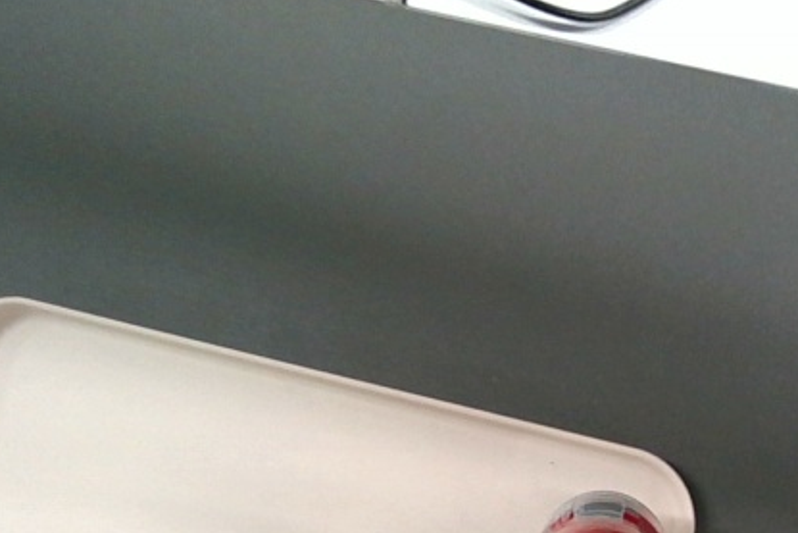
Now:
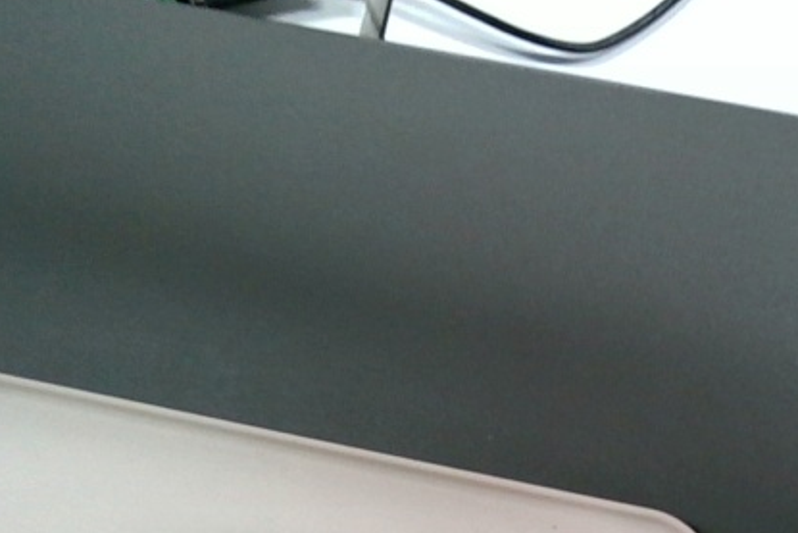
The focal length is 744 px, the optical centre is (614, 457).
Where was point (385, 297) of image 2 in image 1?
[402, 247]
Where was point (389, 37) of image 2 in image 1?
[412, 3]
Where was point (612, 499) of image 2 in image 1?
[602, 439]
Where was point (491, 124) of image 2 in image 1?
[503, 87]
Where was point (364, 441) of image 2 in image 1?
[381, 379]
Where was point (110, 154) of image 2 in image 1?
[154, 107]
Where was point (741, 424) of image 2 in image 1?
[722, 375]
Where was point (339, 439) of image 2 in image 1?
[358, 376]
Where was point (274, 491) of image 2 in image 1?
[299, 421]
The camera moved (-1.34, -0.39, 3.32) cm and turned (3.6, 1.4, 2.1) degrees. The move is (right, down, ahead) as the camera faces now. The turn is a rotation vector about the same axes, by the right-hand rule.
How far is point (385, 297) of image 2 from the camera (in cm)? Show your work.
Match in image 1: (402, 247)
Lens distortion: small
Without the rotation = (402, 247) rotated by (-3.6, -1.4, -2.1) degrees = (379, 303)
Parallax in x = 379 - 385 = -6 px, too small to triangulate
Depth by eye: about 32.2 cm
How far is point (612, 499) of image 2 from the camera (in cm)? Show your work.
Match in image 1: (602, 439)
Lens distortion: small
Without the rotation = (602, 439) rotated by (-3.6, -1.4, -2.1) degrees = (584, 487)
Parallax in x = 584 - 612 = -28 px
Pixels from centre = 584 - 614 = -30 px
Depth = (focal length * move right - pixels from centre * move ahead) / parallax = (744 * (-1.34) - (-30) * 3.32) / (-28) = (-996.96 - (-99.6)) / (-28) = -897.36 / (-28) = 32.0 cm
